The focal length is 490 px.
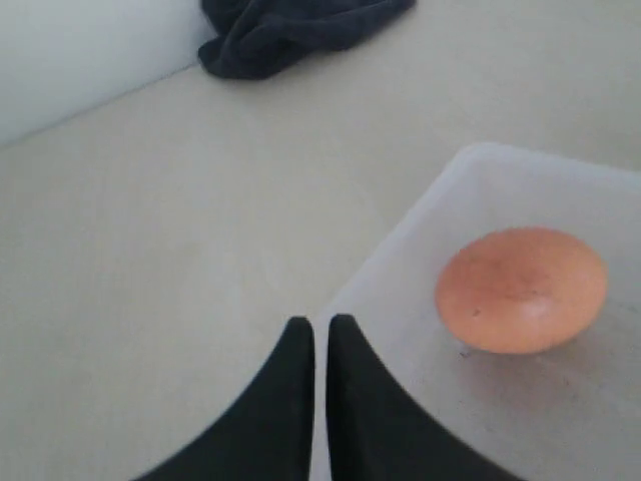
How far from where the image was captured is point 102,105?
512 mm

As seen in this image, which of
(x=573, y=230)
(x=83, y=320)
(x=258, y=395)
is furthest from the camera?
(x=83, y=320)

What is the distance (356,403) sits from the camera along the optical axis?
7.9 centimetres

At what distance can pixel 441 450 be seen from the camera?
0.217ft

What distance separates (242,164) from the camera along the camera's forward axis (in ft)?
1.17

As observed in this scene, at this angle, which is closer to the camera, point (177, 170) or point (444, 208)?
point (444, 208)

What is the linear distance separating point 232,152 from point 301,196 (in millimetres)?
91

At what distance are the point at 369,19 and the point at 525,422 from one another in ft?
1.13

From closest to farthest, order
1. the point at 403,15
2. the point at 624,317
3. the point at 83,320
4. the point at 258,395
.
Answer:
the point at 258,395, the point at 624,317, the point at 83,320, the point at 403,15

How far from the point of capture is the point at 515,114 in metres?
0.31

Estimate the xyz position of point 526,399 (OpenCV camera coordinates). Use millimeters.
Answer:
(77, 67, 184)

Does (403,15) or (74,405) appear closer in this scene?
(74,405)

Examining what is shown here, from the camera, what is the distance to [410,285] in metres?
0.24

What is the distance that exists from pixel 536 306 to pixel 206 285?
0.17 meters

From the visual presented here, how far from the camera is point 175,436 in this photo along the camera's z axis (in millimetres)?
211

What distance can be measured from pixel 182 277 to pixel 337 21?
25.5cm

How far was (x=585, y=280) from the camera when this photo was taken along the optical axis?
0.16 m

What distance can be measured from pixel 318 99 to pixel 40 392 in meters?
0.27

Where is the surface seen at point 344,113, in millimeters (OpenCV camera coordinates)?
(19, -79, 370)

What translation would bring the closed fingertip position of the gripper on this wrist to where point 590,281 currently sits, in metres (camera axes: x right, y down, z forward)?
(0.088, -0.012, 0.040)

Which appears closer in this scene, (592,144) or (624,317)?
(624,317)

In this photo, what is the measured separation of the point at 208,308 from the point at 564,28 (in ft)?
1.05

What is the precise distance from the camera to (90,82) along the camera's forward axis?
496 millimetres

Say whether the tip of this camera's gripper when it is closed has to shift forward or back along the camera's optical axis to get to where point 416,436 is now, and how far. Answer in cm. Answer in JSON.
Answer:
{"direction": "back", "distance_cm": 5.0}

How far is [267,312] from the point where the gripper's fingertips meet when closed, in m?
0.13

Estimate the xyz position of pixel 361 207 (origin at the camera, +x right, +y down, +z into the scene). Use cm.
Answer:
(2.5, -0.6, 28.7)

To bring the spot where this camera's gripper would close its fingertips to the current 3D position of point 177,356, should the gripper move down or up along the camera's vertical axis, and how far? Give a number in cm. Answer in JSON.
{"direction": "down", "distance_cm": 3.5}
